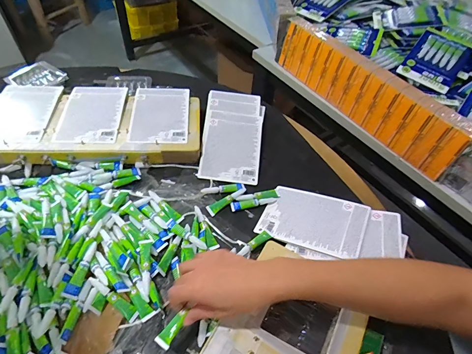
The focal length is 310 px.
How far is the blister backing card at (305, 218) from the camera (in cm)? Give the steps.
Opposite edges: (265, 207), (364, 234)
Actual span: about 17.6 cm
Apparent span = sqrt((364 - 265)^2 + (234 - 207)^2) = 103 px
Depth = focal length * actual span / apparent span = 310 * 17.6 / 103 = 53.0 cm
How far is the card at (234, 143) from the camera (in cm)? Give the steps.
Opposite edges: (238, 93), (227, 182)
Actual span: about 18.7 cm
Apparent span = sqrt((238 - 227)^2 + (182 - 93)^2) = 90 px
Depth = focal length * actual span / apparent span = 310 * 18.7 / 90 = 64.4 cm
